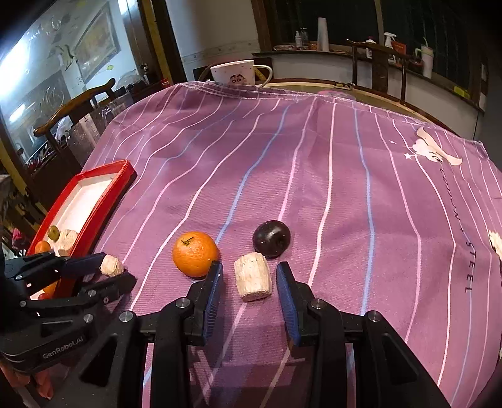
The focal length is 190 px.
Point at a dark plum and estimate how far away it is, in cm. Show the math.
Pixel: (271, 238)
Edges: (256, 228), (287, 248)
Size in the image = √((287 − 256)² + (248 − 228)²) = 37 px
Physical size ≈ 2.6 cm
Distance = focal length × physical size ÷ size in the image = 190 × 2.6 ÷ 37 = 13.4 cm
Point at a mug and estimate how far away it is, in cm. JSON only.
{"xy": [234, 73], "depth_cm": 32.7}
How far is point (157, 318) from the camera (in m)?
0.067
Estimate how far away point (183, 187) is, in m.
0.205
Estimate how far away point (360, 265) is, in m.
0.118
